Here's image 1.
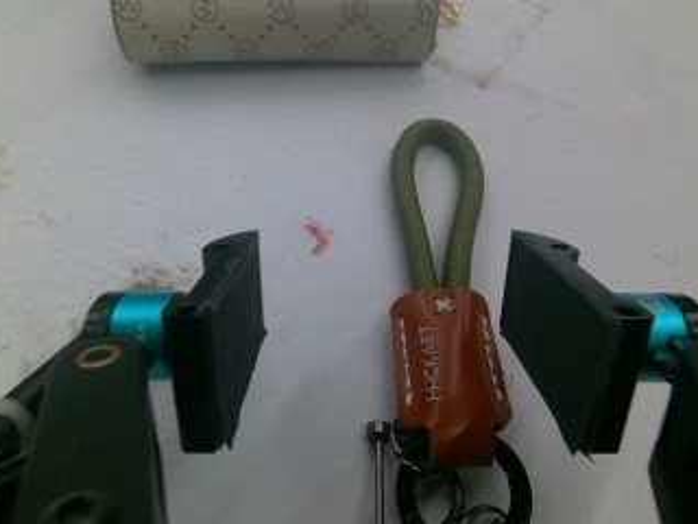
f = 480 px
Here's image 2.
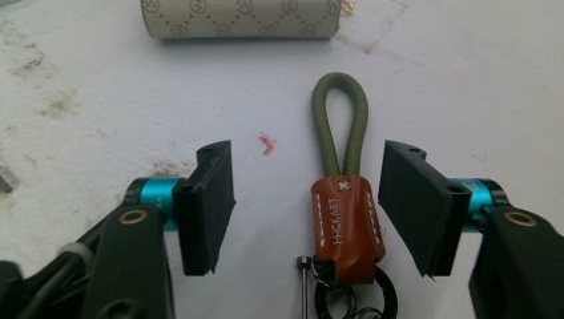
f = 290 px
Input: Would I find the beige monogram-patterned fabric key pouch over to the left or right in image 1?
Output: left
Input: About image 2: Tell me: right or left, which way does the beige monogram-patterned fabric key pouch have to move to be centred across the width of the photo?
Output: right
